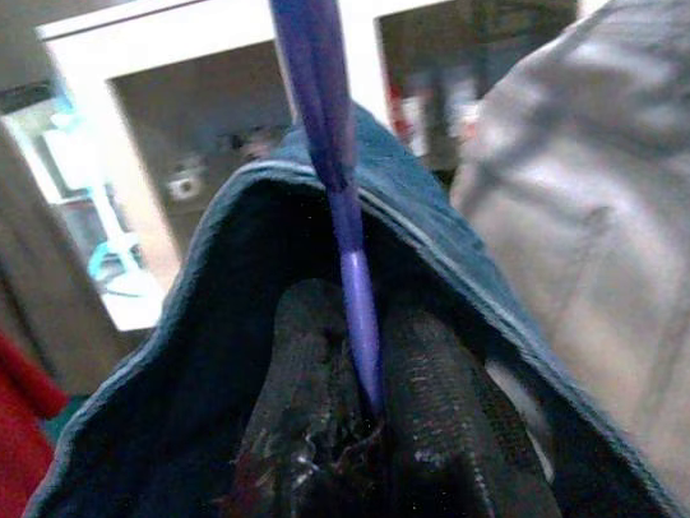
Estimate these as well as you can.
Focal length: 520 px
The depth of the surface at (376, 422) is 7 cm.
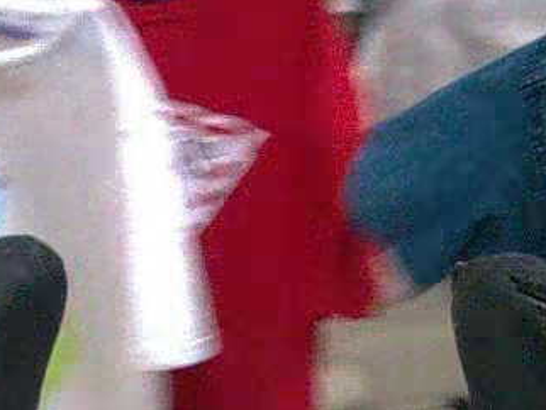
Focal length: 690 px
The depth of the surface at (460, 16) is 68 cm.
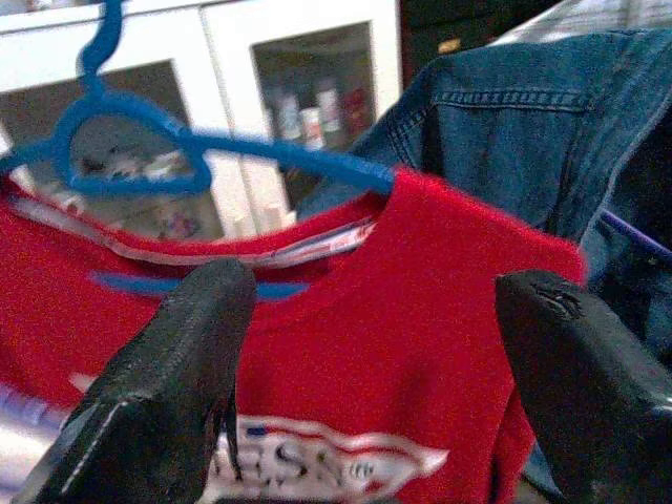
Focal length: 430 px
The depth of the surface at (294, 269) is 19 cm.
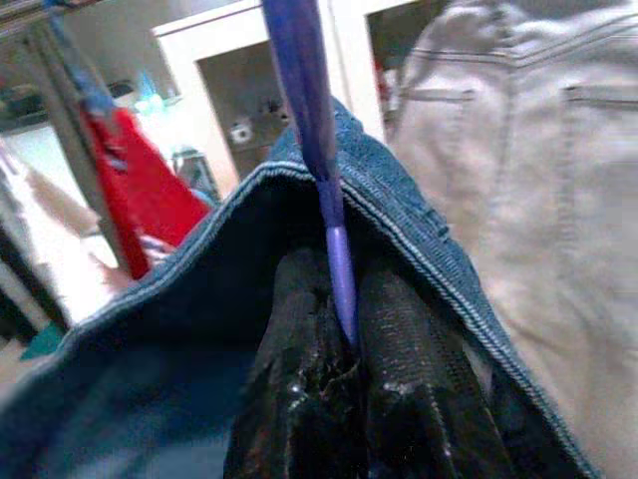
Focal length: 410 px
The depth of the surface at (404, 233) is 8 cm.
